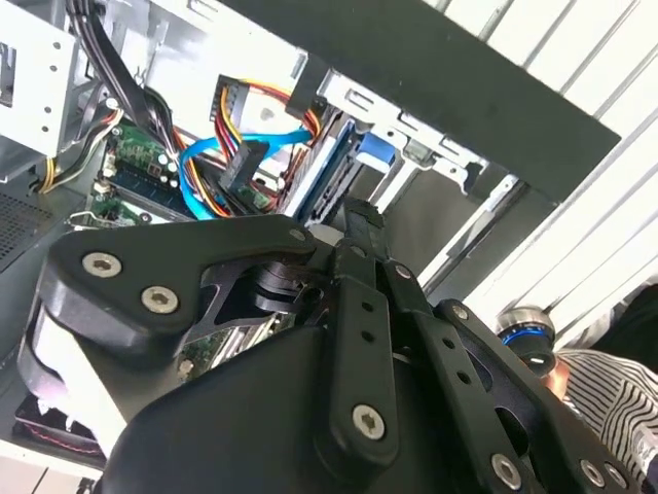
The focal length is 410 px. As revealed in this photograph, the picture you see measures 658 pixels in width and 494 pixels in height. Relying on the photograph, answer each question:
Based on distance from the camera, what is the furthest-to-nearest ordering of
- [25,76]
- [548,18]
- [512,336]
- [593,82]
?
[512,336] → [593,82] → [548,18] → [25,76]

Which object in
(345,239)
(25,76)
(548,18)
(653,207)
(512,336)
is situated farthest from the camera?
(512,336)

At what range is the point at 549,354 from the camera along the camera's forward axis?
423 mm

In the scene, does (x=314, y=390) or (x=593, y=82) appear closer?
(x=314, y=390)

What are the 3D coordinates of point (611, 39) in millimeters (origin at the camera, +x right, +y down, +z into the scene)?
(217, -157, 307)

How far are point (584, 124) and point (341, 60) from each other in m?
0.10

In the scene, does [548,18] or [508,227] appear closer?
[508,227]

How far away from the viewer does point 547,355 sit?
0.42m

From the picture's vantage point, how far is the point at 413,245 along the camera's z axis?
302mm

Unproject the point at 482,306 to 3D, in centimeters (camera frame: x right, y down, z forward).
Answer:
(17.4, 6.8, 45.6)

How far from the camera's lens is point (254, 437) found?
0.06 meters

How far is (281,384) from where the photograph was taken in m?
0.07

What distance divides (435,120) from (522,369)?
0.10 metres

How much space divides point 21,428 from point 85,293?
387 mm

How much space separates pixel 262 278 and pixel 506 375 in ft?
0.22

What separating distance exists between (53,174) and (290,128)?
0.673 feet

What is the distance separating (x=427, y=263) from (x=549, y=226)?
239mm

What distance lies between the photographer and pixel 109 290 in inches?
2.66

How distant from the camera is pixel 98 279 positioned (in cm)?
6.8

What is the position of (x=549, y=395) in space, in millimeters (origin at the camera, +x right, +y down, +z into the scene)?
(53, 36, 97)

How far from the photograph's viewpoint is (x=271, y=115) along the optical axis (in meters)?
0.34

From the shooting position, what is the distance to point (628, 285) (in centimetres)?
42.7
